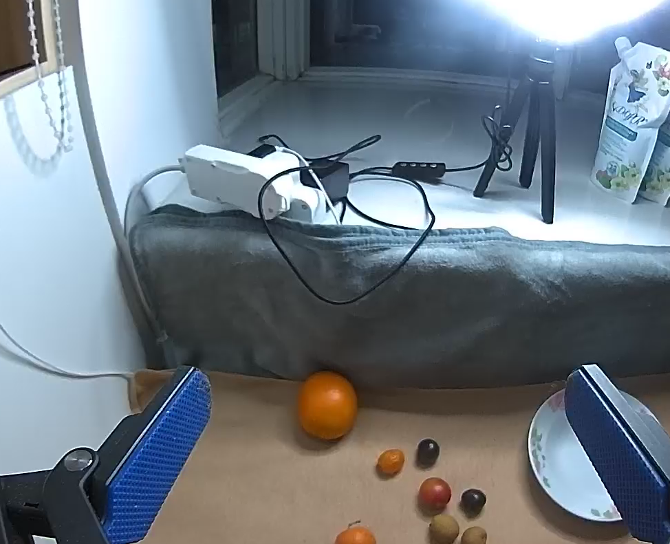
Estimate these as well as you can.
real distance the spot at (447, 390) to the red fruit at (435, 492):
14.4 cm
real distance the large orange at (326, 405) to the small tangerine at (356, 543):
14.6 cm
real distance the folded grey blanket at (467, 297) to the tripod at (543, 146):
18.3 cm
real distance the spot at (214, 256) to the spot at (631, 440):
38.1 cm
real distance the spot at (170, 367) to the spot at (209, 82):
37.9 cm
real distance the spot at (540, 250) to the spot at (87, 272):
42.9 cm
